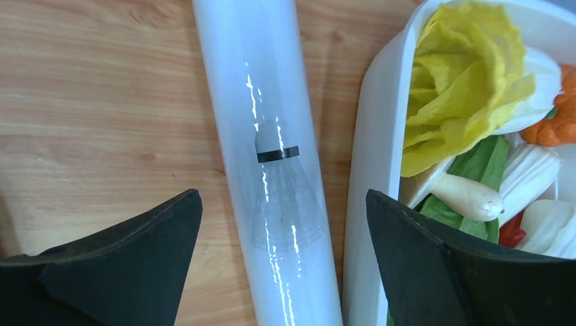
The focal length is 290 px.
(1) How much further from the camera does the tray at 370,136 appear to be than the tube at 271,81 (cm)? A rough figure will do.
Solution: 5
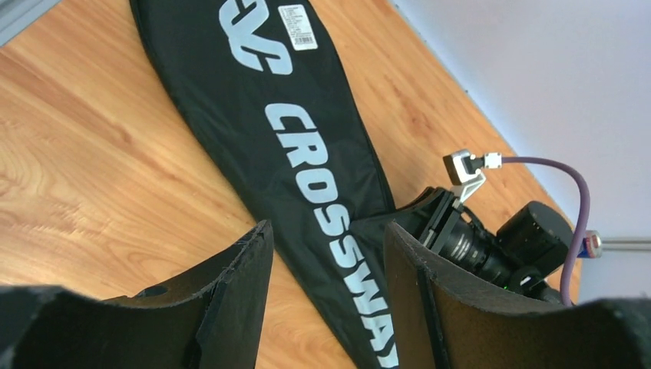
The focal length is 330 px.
(2) How much further from the camera does the black CROSSWAY racket bag at 307,154 appear to be than the table at 100,154 (cm)? A rough figure will do.
Solution: 9
